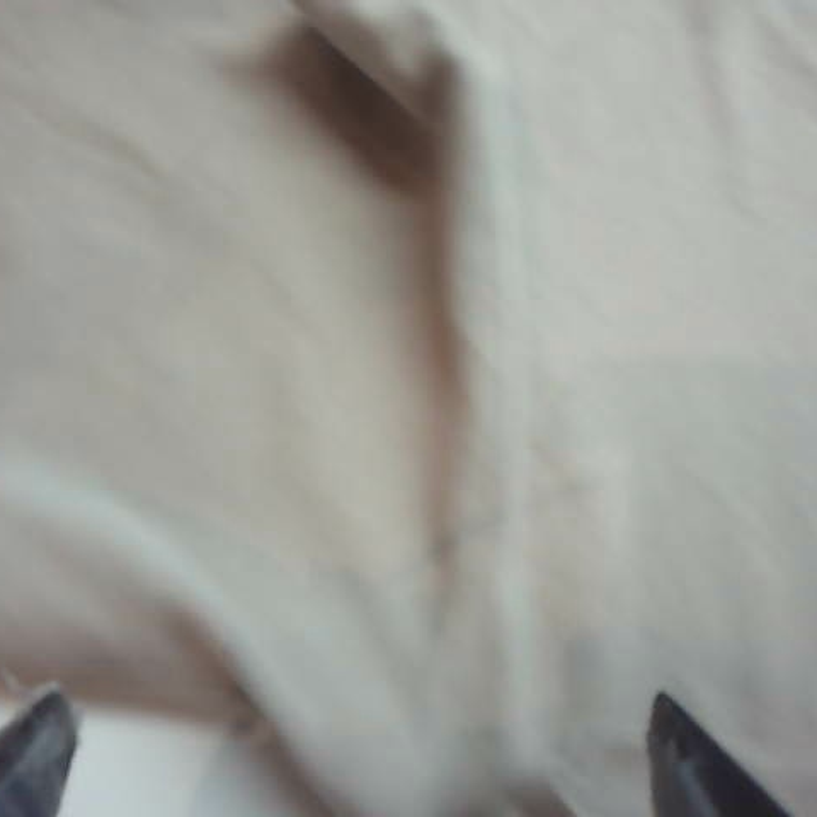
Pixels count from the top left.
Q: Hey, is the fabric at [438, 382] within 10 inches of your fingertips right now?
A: Yes.
